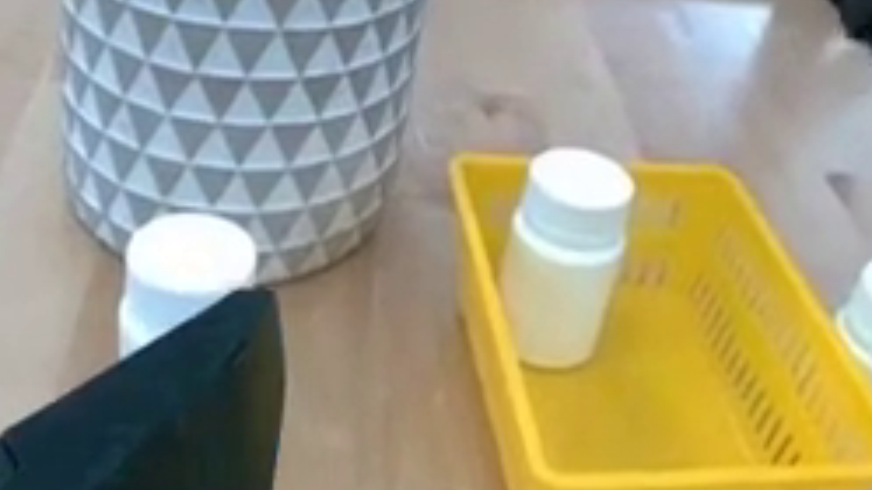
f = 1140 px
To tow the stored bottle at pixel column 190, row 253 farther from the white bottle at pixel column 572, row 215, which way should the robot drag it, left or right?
Left

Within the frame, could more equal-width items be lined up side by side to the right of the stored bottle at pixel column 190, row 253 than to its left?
Yes

